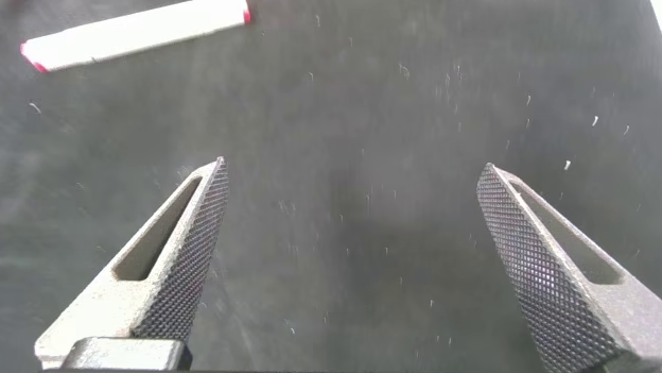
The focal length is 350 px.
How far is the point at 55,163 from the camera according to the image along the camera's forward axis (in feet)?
0.71

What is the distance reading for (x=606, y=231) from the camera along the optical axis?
0.687 ft

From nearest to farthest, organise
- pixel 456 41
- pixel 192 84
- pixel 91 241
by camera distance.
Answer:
pixel 91 241 → pixel 192 84 → pixel 456 41

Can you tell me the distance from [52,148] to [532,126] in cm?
31.8

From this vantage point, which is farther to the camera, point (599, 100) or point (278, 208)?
point (599, 100)

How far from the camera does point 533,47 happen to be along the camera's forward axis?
0.26 metres

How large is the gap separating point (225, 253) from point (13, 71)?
0.677 ft

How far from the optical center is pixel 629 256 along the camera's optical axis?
20.4cm

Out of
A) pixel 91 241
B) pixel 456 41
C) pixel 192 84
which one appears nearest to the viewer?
pixel 91 241

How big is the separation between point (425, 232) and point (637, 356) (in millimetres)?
142

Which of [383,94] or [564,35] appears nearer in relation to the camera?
[383,94]

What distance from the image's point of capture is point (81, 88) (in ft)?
0.78

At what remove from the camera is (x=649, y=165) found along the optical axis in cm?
22.6

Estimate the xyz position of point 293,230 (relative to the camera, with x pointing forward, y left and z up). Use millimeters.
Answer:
(205, 22, -26)

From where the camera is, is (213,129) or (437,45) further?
(437,45)

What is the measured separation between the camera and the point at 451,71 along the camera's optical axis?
0.820ft

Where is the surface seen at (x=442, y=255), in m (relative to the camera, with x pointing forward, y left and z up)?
(0.202, -0.066, -0.040)

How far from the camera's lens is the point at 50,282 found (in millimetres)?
190

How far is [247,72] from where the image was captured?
24.5 cm

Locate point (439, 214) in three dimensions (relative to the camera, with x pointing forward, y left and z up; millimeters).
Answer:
(211, -66, -17)

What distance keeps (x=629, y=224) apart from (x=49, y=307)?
1.123ft

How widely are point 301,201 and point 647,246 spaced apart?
210 mm

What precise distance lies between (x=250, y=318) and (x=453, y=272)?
117 mm
